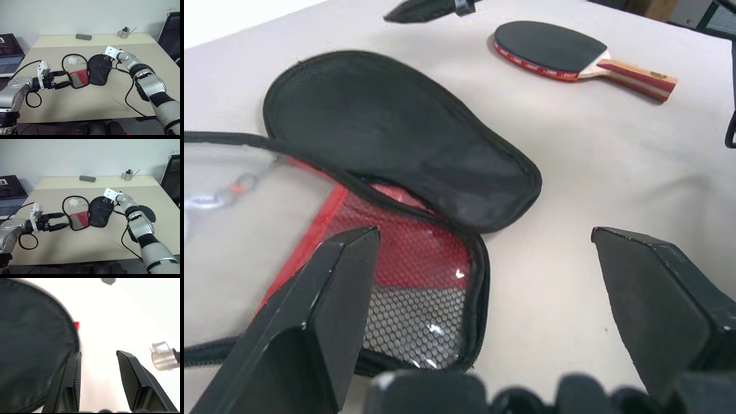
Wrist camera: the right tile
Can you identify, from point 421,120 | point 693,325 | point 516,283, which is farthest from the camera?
point 421,120

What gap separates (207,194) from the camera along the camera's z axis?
262 mm

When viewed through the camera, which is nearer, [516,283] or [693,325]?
[693,325]

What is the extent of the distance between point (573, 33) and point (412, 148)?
1.250 ft

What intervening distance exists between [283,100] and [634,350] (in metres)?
0.363

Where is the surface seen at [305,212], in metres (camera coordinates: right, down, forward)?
(-0.119, 0.002, 0.259)

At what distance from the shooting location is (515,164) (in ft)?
1.009

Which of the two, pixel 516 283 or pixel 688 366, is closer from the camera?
pixel 688 366

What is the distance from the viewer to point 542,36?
1.665 ft

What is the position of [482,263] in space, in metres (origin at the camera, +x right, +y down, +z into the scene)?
(0.014, 0.036, 0.231)

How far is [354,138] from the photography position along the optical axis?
30.9 cm

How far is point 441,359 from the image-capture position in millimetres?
186

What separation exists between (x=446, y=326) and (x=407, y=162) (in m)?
0.149

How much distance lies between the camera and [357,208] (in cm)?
25.1

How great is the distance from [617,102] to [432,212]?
30.1 cm

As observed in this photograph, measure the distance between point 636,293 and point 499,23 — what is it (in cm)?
57.2

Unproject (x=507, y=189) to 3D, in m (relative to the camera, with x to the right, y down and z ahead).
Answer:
(0.040, -0.018, 0.286)

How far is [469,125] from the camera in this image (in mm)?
341

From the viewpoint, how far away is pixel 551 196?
0.304 meters

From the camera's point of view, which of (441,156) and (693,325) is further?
(441,156)

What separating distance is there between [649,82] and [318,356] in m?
0.487

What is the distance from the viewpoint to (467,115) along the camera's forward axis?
13.77 inches

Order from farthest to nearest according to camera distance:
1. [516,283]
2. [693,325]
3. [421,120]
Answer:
[421,120] > [516,283] > [693,325]
